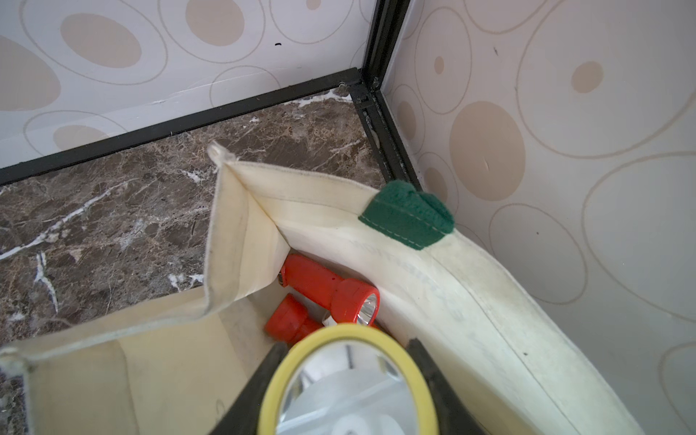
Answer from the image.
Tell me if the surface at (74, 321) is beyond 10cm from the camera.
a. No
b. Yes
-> b
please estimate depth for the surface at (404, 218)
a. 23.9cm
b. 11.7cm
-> b
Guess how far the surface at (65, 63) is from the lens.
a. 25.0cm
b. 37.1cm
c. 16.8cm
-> a
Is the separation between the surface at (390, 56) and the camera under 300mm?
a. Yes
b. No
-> b
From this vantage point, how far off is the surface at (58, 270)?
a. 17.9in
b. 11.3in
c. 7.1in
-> b
